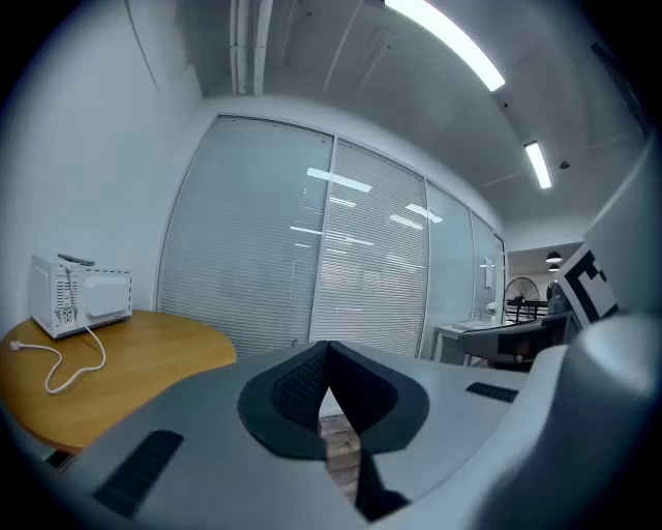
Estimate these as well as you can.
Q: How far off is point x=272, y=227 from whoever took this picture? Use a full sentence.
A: The depth of point x=272, y=227 is 847 millimeters.
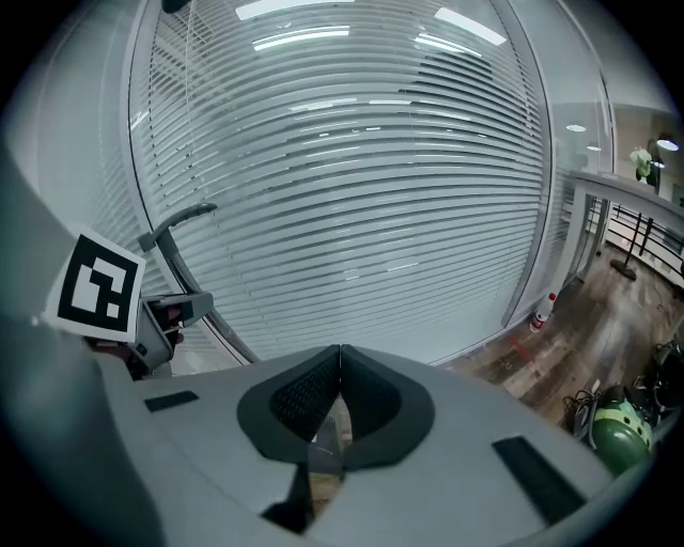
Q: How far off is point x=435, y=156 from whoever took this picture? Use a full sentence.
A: The depth of point x=435, y=156 is 229 millimeters.
